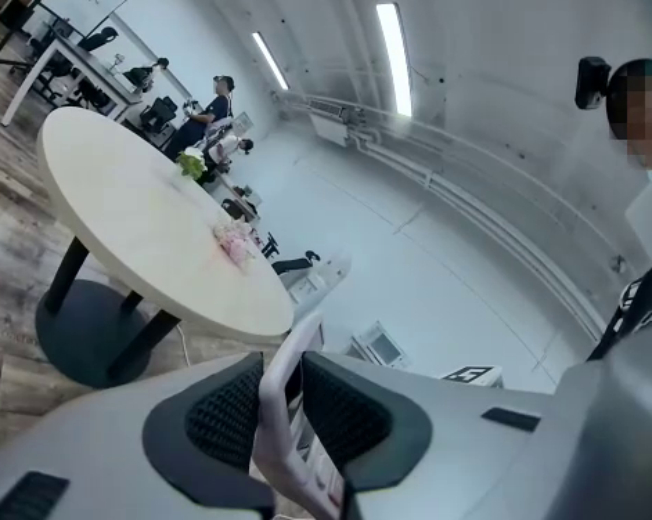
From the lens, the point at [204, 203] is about 0.79 m away.
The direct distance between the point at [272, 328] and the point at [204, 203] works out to 0.66 m.
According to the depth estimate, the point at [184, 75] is 2.91 m from the camera.
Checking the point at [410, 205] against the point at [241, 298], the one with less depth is the point at [241, 298].
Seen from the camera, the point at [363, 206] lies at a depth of 3.51 m.
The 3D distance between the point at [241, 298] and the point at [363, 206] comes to 3.32 m.
